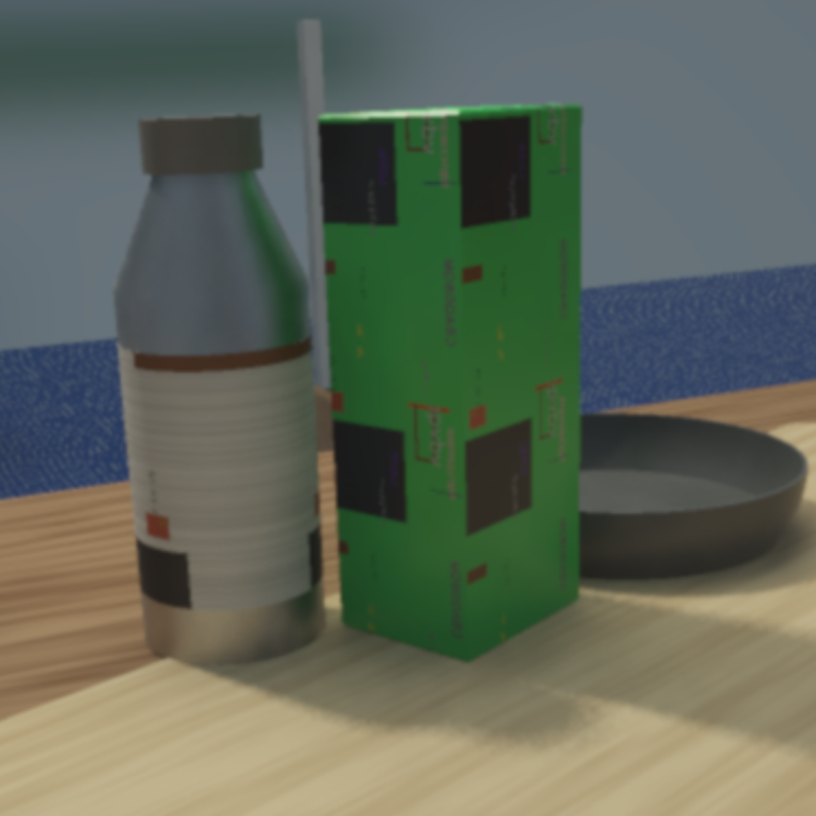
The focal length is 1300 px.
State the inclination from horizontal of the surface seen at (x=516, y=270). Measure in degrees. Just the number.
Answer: 90
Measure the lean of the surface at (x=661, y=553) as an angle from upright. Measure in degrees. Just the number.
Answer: 20
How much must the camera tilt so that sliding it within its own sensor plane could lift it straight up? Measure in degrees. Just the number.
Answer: 13
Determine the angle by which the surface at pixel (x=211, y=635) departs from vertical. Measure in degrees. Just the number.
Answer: 0
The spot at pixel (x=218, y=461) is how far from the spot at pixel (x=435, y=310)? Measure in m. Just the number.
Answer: 0.06
